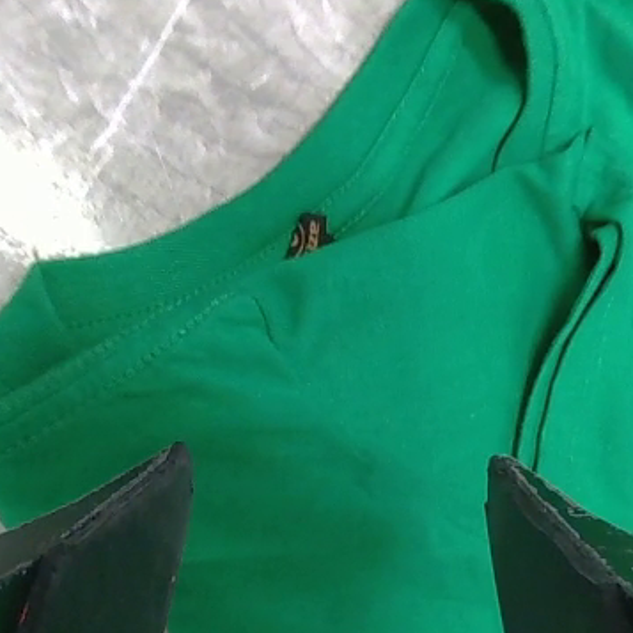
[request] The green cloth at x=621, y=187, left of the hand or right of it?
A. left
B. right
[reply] B.
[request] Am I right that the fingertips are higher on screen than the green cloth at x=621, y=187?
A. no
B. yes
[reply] A.
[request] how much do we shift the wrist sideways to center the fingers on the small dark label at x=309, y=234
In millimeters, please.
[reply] Left: 10 mm.
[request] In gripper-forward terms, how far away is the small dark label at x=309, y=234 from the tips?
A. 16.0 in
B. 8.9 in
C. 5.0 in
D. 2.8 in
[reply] D.
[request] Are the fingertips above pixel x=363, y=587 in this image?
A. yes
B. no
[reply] A.
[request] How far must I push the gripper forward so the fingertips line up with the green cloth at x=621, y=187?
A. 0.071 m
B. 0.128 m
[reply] B.
